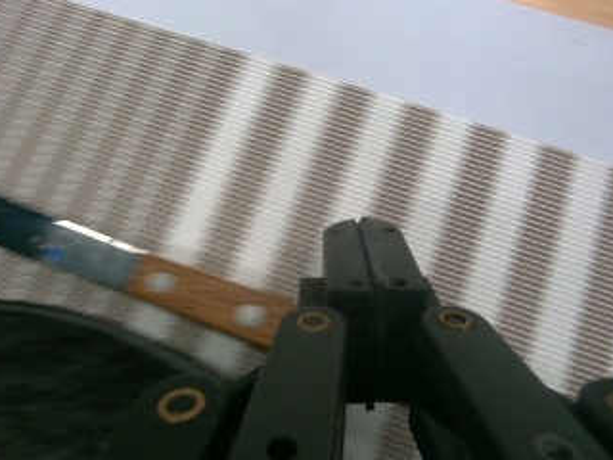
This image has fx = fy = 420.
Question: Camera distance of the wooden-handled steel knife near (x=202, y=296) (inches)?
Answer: 4.6 inches

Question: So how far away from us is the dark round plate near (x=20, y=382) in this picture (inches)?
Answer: 4.2 inches

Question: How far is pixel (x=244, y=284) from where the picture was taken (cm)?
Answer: 12.6 centimetres

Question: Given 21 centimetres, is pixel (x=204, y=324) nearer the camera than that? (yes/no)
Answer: Yes

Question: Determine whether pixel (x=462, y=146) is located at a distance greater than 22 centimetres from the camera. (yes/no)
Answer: No

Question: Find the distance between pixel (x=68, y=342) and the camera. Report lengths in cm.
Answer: 10.3 centimetres

